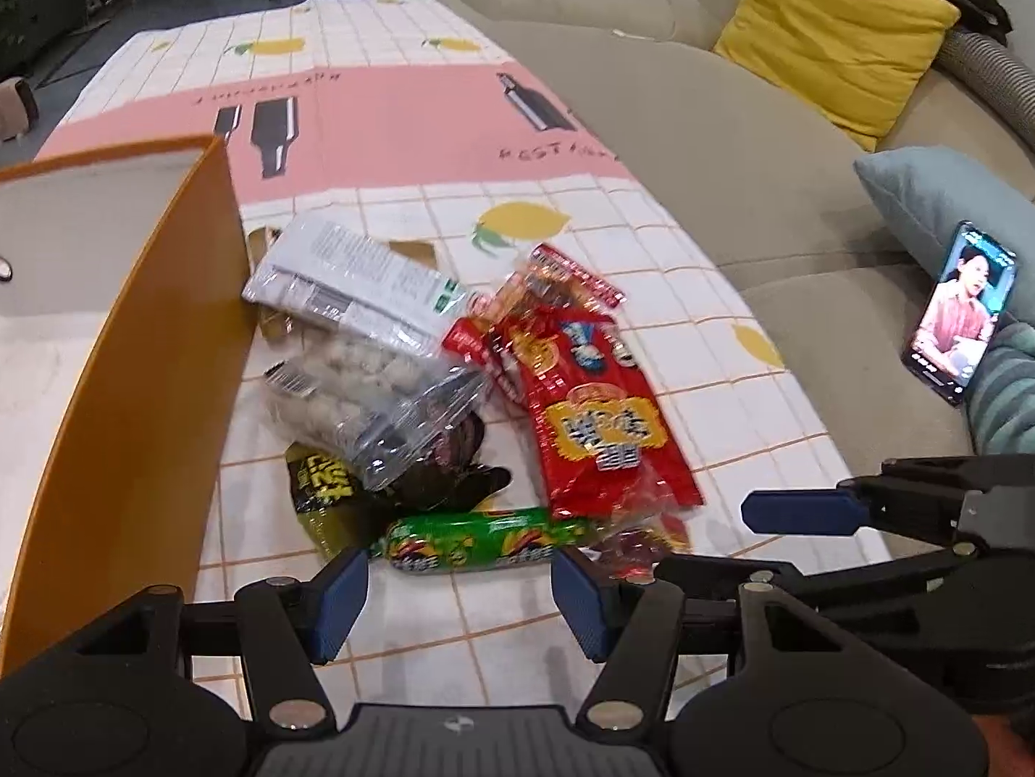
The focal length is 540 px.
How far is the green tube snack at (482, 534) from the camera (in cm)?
21.4
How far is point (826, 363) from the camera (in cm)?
33.8
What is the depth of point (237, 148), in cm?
39.6
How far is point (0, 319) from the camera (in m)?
0.27
